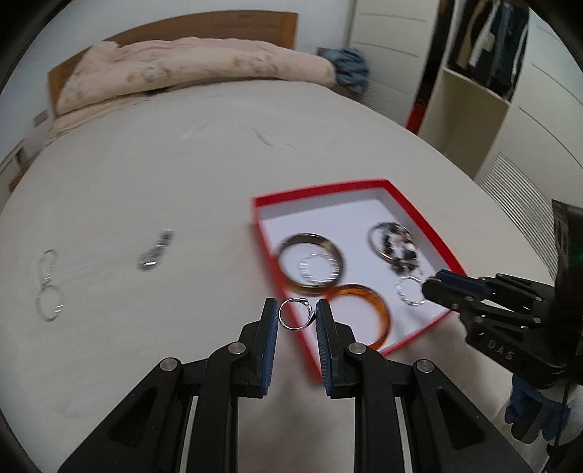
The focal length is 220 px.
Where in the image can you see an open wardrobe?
(470,73)

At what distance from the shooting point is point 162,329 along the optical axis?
0.612ft

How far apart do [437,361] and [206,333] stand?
24.7cm

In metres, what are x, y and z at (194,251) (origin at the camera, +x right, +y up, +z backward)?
(-0.122, -0.006, -0.250)

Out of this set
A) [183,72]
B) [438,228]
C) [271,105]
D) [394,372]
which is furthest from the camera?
[183,72]

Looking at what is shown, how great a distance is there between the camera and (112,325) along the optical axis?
0.571 feet

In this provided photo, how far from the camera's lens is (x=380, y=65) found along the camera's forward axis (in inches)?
43.46

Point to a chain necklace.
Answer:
[49, 284]

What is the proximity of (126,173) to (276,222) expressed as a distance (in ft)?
1.136

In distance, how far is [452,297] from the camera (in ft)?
0.463

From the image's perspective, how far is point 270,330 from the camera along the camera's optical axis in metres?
0.088

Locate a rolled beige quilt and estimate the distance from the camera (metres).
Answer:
(182, 69), 0.714 metres

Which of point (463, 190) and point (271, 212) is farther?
point (463, 190)

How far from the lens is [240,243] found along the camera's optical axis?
0.873 feet

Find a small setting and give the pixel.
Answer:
(287, 320)

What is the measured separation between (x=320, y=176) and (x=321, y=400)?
33.2 cm

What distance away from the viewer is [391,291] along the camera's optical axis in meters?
0.238

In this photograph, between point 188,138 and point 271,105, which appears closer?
point 188,138

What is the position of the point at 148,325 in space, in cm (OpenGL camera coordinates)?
(-15.4, -8.2, -18.5)

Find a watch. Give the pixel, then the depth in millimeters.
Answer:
(155, 250), 243 millimeters

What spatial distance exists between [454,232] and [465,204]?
14.8 cm

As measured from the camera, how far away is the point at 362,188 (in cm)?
31.3

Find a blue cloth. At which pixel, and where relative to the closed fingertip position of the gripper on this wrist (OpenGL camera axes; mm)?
(347, 67), offset (361, 1287, -1036)
